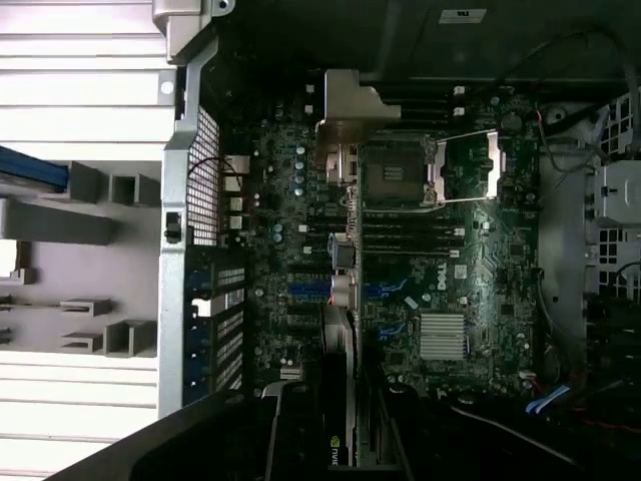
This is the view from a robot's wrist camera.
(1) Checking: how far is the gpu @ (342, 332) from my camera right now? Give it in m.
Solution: 0.144
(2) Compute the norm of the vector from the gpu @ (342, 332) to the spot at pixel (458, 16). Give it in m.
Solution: 0.260
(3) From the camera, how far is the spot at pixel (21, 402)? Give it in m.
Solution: 0.428
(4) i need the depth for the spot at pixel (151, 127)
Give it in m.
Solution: 0.427
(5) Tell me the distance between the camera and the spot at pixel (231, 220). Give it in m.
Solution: 0.381
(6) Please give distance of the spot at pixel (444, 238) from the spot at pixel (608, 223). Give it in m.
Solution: 0.133
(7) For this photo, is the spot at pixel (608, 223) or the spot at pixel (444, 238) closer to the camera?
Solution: spot at pixel (608, 223)
